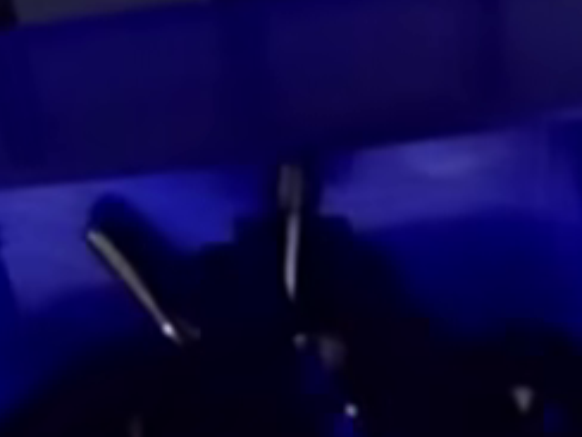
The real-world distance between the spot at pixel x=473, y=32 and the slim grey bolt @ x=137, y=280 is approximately 97mm.
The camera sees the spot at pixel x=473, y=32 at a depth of 141mm.
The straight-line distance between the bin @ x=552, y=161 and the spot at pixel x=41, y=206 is 113mm.
